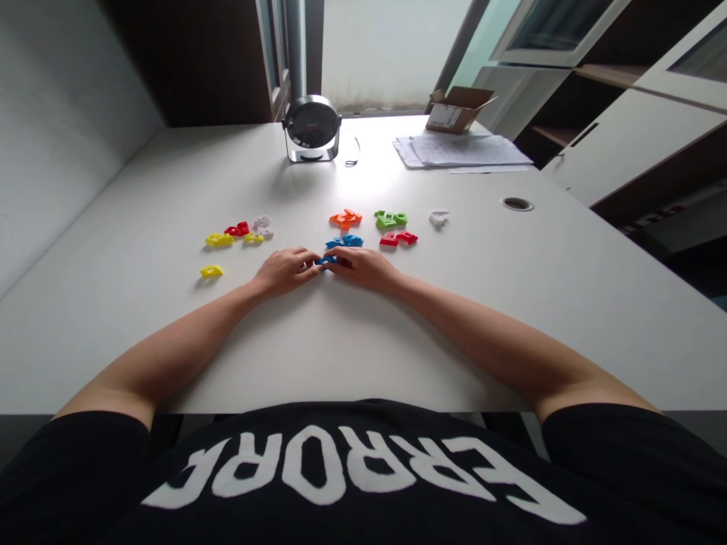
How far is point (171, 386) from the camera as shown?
24.4 cm

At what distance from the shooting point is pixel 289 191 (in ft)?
1.92

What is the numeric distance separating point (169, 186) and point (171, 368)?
0.69 metres

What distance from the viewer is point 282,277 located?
360mm

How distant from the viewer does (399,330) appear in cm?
38.4

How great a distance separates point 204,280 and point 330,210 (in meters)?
0.35

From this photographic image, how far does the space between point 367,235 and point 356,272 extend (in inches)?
6.33

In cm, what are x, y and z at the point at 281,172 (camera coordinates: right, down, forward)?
(-23.1, -38.0, 63.5)

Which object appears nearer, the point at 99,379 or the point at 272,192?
the point at 99,379

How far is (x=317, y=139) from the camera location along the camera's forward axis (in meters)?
0.63

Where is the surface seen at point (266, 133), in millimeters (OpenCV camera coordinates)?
(-307, -601, 706)

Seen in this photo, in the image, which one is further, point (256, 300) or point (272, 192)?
point (272, 192)

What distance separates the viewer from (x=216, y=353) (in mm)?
292

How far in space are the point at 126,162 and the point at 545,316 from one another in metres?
1.15

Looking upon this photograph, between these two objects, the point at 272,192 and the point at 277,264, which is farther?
the point at 272,192

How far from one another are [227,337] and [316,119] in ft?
2.32

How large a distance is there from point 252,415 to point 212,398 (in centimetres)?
6.1

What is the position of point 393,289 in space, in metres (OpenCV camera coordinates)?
(0.042, 0.034, 0.386)

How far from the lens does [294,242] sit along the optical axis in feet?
1.56

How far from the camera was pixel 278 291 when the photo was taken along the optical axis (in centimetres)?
36.3

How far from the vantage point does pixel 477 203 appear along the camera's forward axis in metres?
0.63
